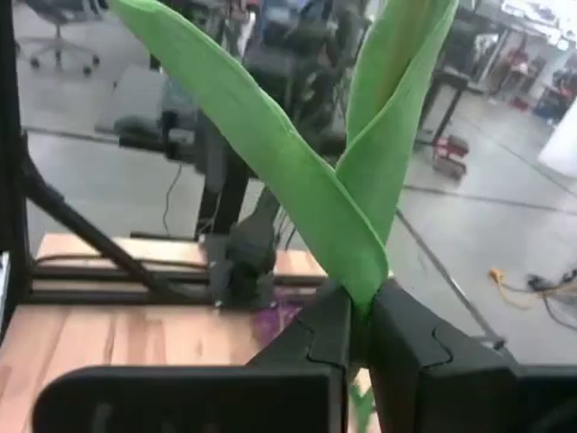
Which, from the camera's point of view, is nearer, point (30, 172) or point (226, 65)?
point (226, 65)

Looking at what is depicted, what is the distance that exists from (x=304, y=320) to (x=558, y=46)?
6086 millimetres

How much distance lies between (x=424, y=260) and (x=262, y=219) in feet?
7.395

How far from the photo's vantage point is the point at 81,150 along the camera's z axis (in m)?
2.618

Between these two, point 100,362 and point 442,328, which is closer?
point 442,328

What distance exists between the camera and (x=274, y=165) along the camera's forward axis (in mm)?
91

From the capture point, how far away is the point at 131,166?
104.03 inches

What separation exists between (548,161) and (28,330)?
6.049m

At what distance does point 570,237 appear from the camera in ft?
12.201

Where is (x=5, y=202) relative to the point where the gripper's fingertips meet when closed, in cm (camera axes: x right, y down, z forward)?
(-38.5, -3.7, 42.4)

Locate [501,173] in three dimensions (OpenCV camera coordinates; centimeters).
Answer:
(272.2, -54.5, 477.6)

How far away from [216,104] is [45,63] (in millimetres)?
4288

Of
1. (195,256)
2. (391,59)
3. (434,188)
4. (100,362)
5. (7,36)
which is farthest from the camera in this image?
(434,188)

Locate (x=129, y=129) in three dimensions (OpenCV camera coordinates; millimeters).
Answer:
(-416, -229, 1056)

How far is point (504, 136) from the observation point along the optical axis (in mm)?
5175

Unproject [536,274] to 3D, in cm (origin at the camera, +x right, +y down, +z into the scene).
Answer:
(197.0, 46.3, 294.3)

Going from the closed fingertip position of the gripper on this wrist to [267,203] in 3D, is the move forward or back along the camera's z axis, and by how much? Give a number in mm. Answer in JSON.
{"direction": "forward", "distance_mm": 598}

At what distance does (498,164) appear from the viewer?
4881 millimetres

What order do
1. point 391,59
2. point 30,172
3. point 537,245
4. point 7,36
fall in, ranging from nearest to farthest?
point 391,59, point 7,36, point 30,172, point 537,245

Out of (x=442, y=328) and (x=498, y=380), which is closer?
(x=498, y=380)

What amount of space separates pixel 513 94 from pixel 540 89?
33.8 cm

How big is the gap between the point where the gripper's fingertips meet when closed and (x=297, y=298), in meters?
0.703

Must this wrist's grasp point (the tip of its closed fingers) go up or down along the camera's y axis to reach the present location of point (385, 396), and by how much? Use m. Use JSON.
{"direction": "down", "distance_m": 0.018}

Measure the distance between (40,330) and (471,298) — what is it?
8.003ft

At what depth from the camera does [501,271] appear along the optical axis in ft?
9.303

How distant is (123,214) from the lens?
2.217 m

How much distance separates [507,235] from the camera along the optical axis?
11.068 ft
